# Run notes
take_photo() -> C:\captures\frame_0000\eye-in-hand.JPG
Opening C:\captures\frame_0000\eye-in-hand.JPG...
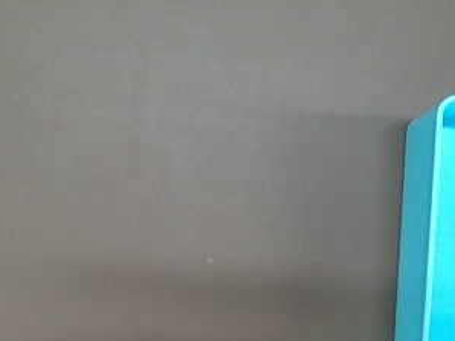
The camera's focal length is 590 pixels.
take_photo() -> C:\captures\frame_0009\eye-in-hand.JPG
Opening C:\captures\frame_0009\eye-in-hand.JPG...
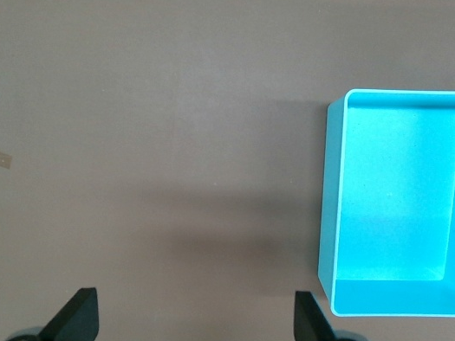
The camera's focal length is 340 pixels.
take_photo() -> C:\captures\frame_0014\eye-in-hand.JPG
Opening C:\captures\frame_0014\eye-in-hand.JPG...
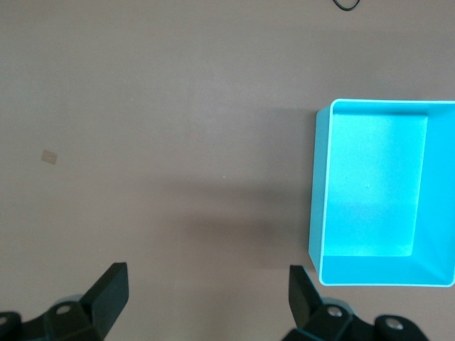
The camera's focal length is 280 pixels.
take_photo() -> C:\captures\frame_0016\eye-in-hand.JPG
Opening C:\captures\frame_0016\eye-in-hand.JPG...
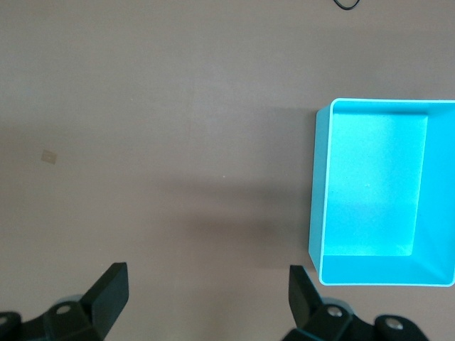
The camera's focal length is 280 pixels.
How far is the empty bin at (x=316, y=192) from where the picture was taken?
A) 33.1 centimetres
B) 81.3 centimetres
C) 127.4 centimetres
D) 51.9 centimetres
D)
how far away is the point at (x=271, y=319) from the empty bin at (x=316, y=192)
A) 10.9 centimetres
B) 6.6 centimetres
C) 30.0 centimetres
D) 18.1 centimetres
C)
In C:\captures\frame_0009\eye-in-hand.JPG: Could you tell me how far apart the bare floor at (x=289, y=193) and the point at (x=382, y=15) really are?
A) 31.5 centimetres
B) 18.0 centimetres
A)
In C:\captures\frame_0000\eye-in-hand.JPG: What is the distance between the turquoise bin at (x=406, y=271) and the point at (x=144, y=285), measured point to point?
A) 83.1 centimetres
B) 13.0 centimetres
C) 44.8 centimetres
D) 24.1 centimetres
D)
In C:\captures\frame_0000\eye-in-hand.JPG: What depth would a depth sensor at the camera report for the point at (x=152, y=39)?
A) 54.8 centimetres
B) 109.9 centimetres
A)
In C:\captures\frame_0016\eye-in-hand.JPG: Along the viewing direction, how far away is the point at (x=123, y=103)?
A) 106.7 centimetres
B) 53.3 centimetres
B)
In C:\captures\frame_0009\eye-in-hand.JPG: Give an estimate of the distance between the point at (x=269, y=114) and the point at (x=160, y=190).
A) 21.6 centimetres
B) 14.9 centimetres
A)
